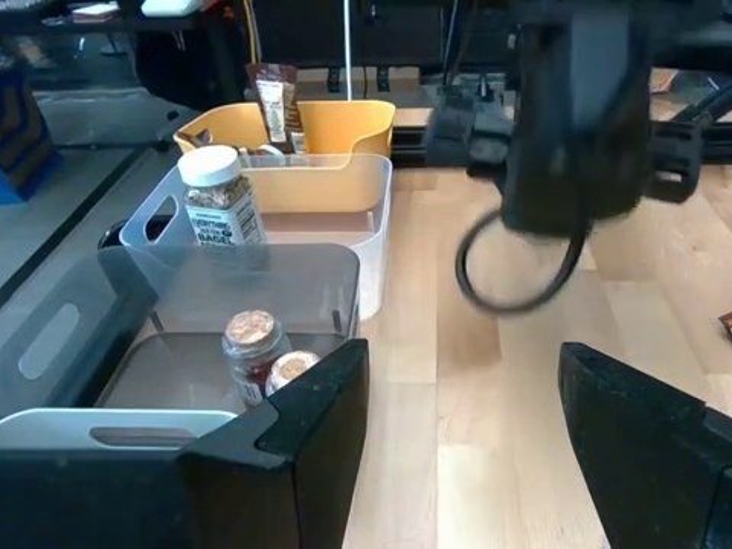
Question: Depth reading at the spot at pixel (420, 43)?
A. 89 centimetres B. 162 centimetres C. 49 centimetres D. 294 centimetres
Answer: D

Question: Next: depth of the spot at pixel (64, 200) minus depth of the spot at pixel (313, 195).
A. 86 centimetres B. 185 centimetres
Answer: B

Question: Need the closer of the spot at pixel (403, 264) and the spot at pixel (642, 340) to the camera.
A. the spot at pixel (642, 340) B. the spot at pixel (403, 264)
Answer: A

Question: How far is the spot at pixel (417, 353) from me, looking through this camera?
A. 12 centimetres B. 21 centimetres C. 37 centimetres D. 64 centimetres
Answer: C

